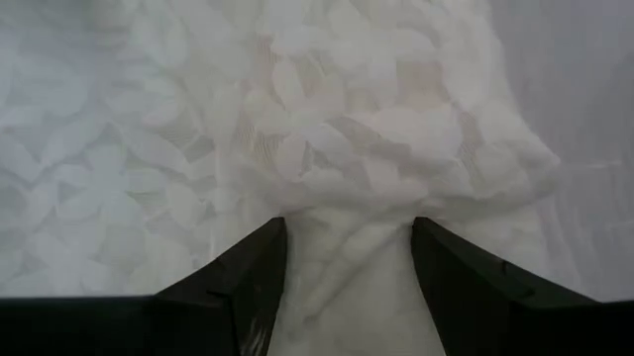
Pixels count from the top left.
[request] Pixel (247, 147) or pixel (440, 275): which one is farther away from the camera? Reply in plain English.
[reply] Seen from the camera, of pixel (247, 147) and pixel (440, 275) the further one is pixel (247, 147).
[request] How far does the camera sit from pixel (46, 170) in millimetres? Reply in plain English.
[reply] The camera is separated from pixel (46, 170) by 121 mm.
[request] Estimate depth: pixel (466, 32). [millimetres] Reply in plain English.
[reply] The estimated depth of pixel (466, 32) from the camera is 119 mm.
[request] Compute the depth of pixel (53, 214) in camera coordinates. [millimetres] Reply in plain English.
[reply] The picture puts pixel (53, 214) at a depth of 119 mm.
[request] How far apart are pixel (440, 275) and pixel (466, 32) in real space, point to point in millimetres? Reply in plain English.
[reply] The segment joining pixel (440, 275) and pixel (466, 32) has a length of 91 mm.
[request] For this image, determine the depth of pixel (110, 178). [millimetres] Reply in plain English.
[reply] In camera coordinates, pixel (110, 178) has a depth of 119 mm.
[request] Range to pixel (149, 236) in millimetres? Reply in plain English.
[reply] Pixel (149, 236) lies at roughly 115 mm from the camera.
